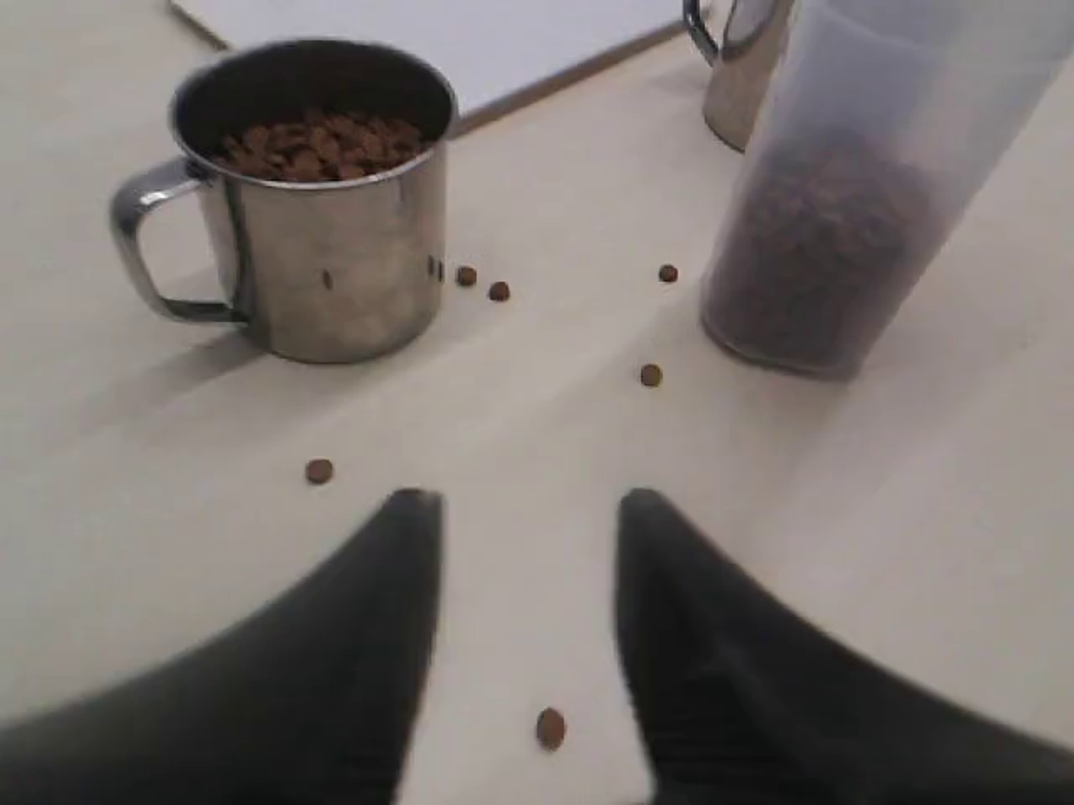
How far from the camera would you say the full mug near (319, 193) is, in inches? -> 8.8 in
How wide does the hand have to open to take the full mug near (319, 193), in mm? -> 92 mm
